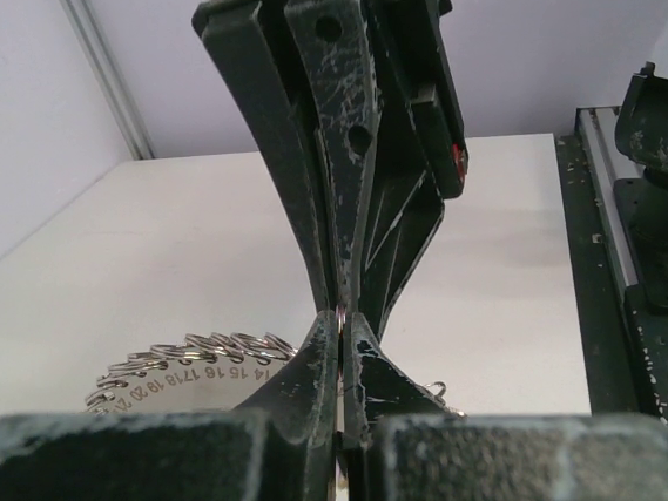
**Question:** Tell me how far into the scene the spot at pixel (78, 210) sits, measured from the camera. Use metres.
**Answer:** 0.751

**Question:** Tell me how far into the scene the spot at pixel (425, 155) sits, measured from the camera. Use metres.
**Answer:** 0.186

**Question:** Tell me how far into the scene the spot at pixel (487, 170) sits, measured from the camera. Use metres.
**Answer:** 0.616

